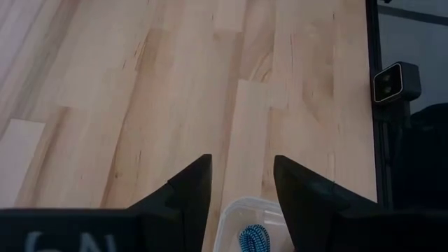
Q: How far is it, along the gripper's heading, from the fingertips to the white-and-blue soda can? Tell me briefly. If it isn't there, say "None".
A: None
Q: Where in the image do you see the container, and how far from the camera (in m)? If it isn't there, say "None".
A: column 227, row 217, 0.269 meters
